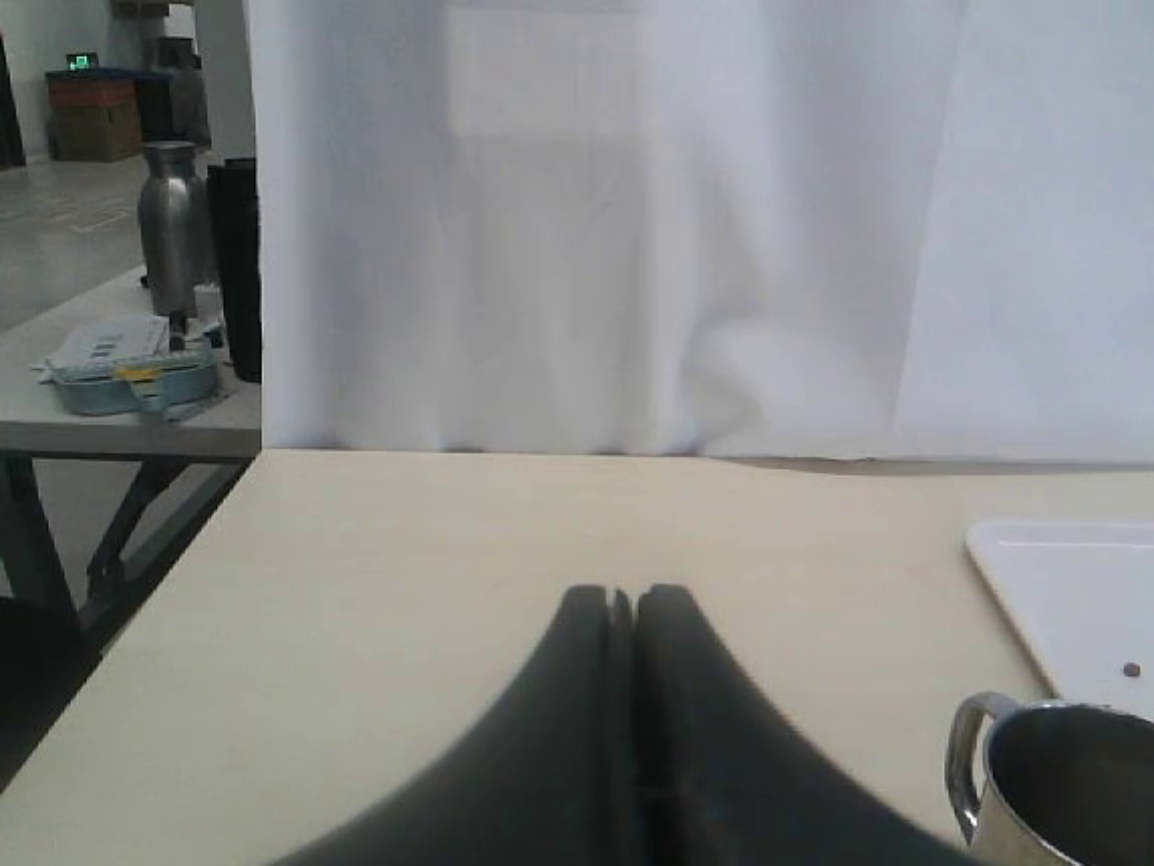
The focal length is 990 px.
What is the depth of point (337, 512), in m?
0.644
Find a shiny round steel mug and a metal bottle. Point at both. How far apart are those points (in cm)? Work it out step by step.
Shiny round steel mug: pixel (1116, 816), depth ≈ 32.6 cm
Metal bottle: pixel (172, 200), depth ≈ 102.2 cm
Difference across the image ≈ 73.2 cm
Depth difference = 102.2 − 32.6 = 69.6 cm
Straight-line distance = √(difference across the image² + depth difference²) = √(73.2² + 69.6²) = 101.0 cm
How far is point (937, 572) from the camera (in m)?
0.591
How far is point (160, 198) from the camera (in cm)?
102.5
